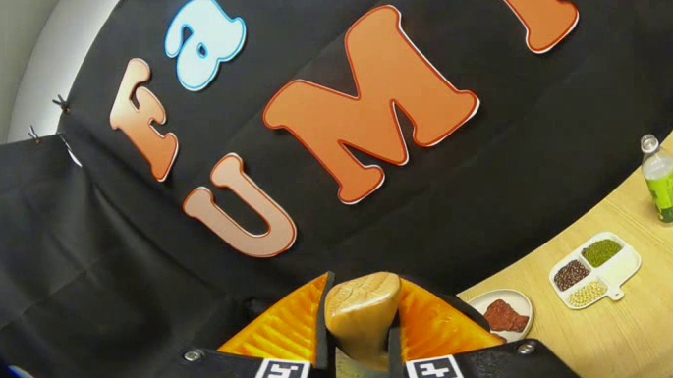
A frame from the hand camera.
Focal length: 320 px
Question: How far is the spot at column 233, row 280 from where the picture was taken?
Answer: 38.1 inches

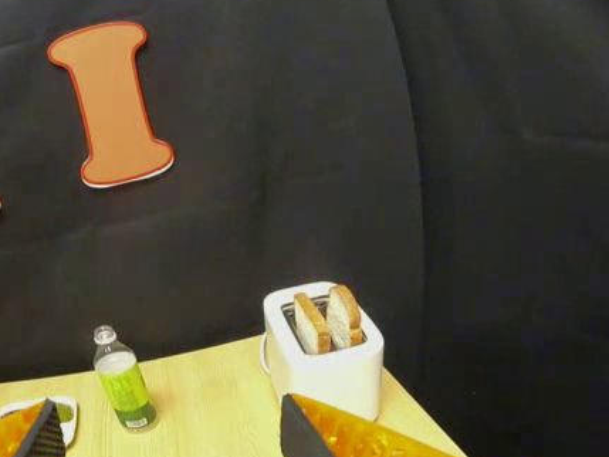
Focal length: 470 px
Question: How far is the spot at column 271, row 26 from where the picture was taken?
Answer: 28.7 inches

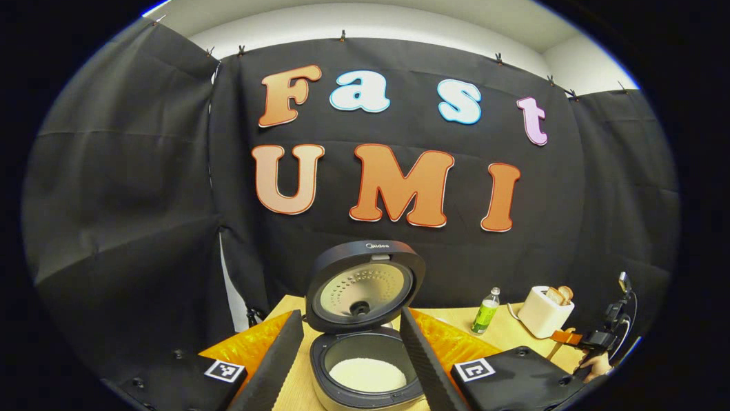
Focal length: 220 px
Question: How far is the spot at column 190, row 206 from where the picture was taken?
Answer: 27.3 inches

